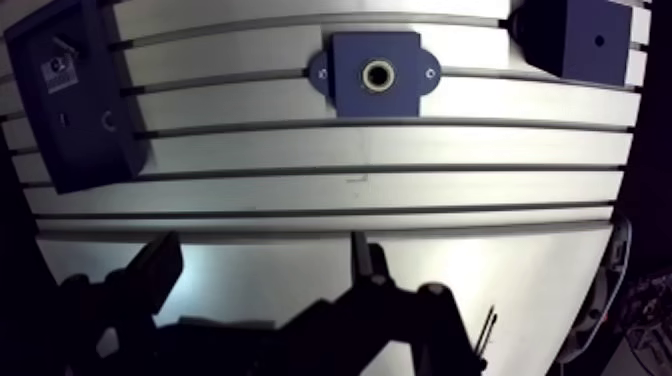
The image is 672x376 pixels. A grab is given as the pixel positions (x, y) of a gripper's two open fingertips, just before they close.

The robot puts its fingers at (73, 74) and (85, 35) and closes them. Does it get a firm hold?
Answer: Yes

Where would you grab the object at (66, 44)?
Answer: [[63, 59], [74, 32]]

